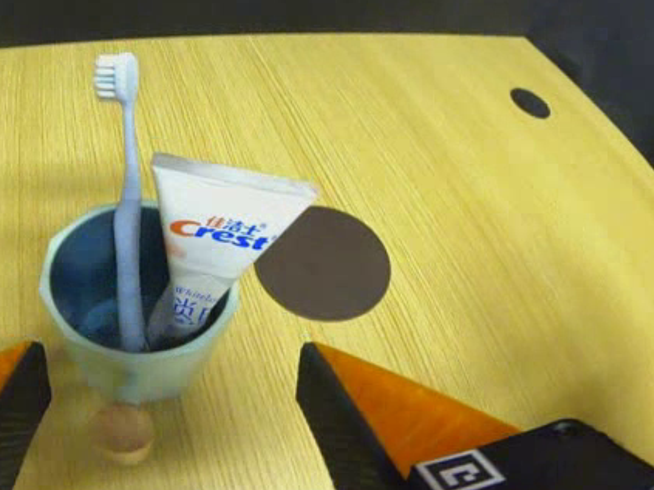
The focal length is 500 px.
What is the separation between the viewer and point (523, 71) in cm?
63.5

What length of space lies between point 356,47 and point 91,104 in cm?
31.8

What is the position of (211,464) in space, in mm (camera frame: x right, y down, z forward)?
(-53, 146, 256)

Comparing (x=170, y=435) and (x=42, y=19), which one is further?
(x=42, y=19)

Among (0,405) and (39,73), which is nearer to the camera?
(0,405)

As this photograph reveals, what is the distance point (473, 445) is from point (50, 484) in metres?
0.232

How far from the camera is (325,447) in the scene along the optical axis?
13.5 cm

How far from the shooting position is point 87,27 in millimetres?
377

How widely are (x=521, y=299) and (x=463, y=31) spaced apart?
437 millimetres

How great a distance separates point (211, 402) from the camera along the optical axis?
0.908 ft

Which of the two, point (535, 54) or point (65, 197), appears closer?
point (65, 197)

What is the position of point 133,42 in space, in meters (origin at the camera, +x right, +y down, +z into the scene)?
(-0.186, -0.227, 0.423)

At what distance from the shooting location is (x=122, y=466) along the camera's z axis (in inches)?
9.42

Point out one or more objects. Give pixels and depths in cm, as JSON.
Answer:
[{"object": "coaster", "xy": [322, 263], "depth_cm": 35.6}, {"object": "cup", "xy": [138, 371], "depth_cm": 18.1}]

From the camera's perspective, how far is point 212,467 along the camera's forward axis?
0.255m

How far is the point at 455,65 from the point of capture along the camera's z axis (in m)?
0.580

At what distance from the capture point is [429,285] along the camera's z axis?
376 mm

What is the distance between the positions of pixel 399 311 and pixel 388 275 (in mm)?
32
